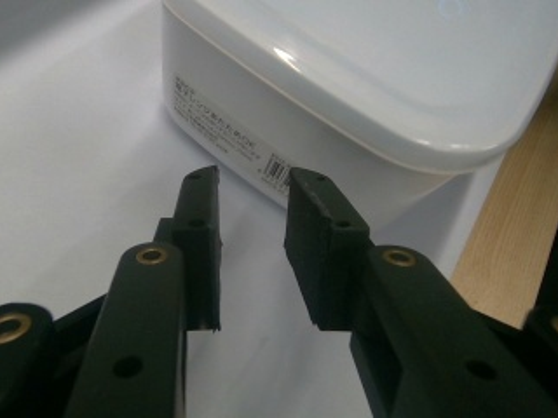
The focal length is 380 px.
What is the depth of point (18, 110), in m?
0.146
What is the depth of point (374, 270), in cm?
7.0
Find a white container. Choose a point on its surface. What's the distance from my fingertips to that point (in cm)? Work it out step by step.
Where the fingertips would meet: at (262, 215), depth: about 11.2 cm
White container: at (374, 91), depth: about 8.4 cm
Forward = object depth - fingertip depth = 8.4 - 11.2 = -2.8 cm
Right of the fingertips: about 2.2 cm
Down from the fingertips: about -2.8 cm
Distance = sqrt(forward^2 + right^2 + down^2) = sqrt((-2.8)^2 + 2.2^2 + (-2.8)^2) = 4.5 cm
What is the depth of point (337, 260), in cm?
7.9
